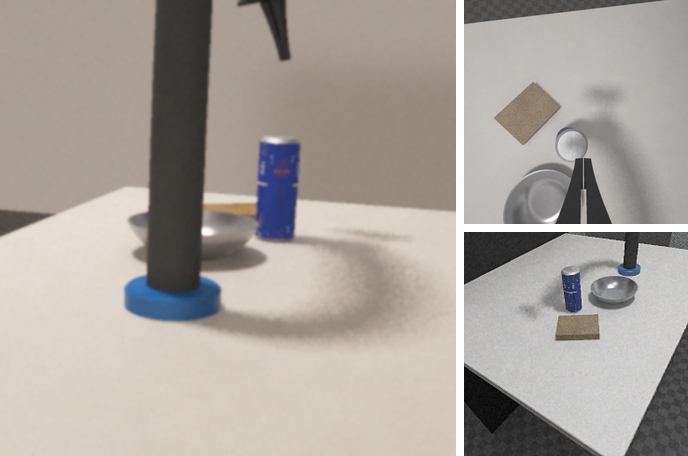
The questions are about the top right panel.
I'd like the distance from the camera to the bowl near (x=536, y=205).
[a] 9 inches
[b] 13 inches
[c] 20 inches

b

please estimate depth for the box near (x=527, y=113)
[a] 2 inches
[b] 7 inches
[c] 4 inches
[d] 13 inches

d

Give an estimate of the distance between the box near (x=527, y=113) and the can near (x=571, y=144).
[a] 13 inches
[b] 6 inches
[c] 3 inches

b

